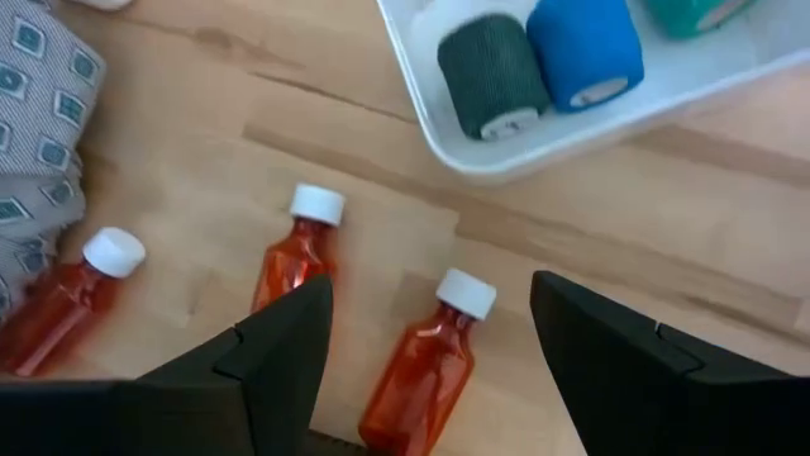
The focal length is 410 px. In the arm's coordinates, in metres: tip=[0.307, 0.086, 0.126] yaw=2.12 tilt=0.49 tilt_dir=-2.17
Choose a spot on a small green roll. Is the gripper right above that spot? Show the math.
Small green roll: pixel (487, 62)
Going straight down, the gripper lands at: (470, 279)
Gap right in the image ≈ 0.012 m
Gap up in the image ≈ 0.108 m
Image right, in the arm's axes = (cos(yaw), sin(yaw)) = (cos(2.12), sin(2.12)) = (-0.522, 0.853)
Image up, in the arm's axes = (-sin(yaw), cos(yaw)) = (-0.853, -0.522)
Move = gap right × image right + gap up × image up = 0.012 × (-0.522, 0.853) + 0.108 × (-0.853, -0.522) = (-0.098, -0.046) m
Target = tip + move = (0.307, 0.086) + (-0.098, -0.046) = (0.209, 0.040) m
Length of the move = √((-0.098)² + (-0.046)²) = 0.108 m
Lined up (within 0.02 m)? 0.108 ≥ 0.02, so no
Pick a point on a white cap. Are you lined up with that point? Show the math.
White cap: pixel (465, 293)
Going straight down, the gripper lands at: (470, 279)
Gap right in the image ≈ -0.002 m
Gap up in the image ≈ -0.008 m
Image right, in the arm's axes = (cos(yaw), sin(yaw)) = (cos(2.12), sin(2.12)) = (-0.522, 0.853)
Image up, in the arm's axes = (-sin(yaw), cos(yaw)) = (-0.853, -0.522)
Move = gap right × image right + gap up × image up = -0.002 × (-0.522, 0.853) + (-0.008) × (-0.853, -0.522) = (0.008, 0.002) m
Target = tip + move = (0.307, 0.086) + (0.008, 0.002) = (0.315, 0.088) m
Length of the move = √(0.008² + 0.002²) = 0.008 m
Lined up (within 0.02 m)? 0.008 < 0.02, so yes
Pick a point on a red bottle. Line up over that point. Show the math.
Red bottle: pixel (428, 371)
Going straight down, the gripper lands at: (470, 279)
Gap right in the image ≈ -0.023 m
Gap up in the image ≈ -0.051 m
Image right, in the arm's axes = (cos(yaw), sin(yaw)) = (cos(2.12), sin(2.12)) = (-0.522, 0.853)
Image up, in the arm's axes = (-sin(yaw), cos(yaw)) = (-0.853, -0.522)
Move = gap right × image right + gap up × image up = -0.023 × (-0.522, 0.853) + (-0.051) × (-0.853, -0.522) = (0.056, 0.007) m
Target = tip + move = (0.307, 0.086) + (0.056, 0.007) = (0.363, 0.093) m
Length of the move = √(0.056² + 0.007²) = 0.056 m
Already lined up (within 0.02 m)? 0.056 ≥ 0.02, so no
